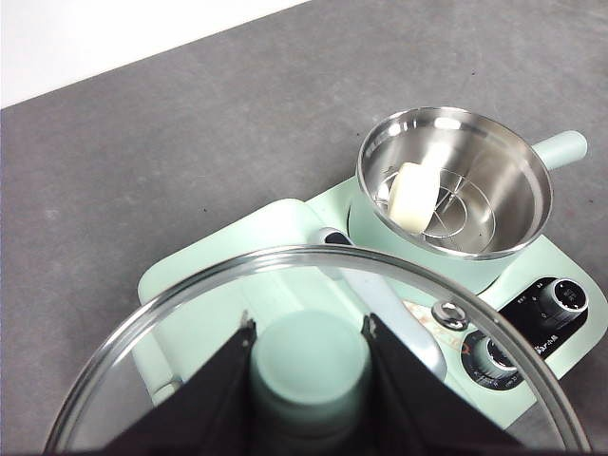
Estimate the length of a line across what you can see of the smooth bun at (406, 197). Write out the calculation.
Real size ≈ 4.0 cm
Endpoints: (388, 194), (436, 202)
Apparent size = √((436 − 388)² + (202 − 194)²) = 49 px
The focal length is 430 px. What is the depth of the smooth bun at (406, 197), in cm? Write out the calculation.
Distance from the camera = focal length × real size / apparent size = 430 × 4.0 / 49 = 35.1 cm
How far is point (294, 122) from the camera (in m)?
0.578
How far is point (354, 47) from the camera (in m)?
0.675
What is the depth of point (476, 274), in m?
0.332
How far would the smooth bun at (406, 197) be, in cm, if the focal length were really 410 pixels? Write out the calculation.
Distance from the camera = focal length × real size / apparent size = 410 × 4.0 / 49 = 33.5 cm
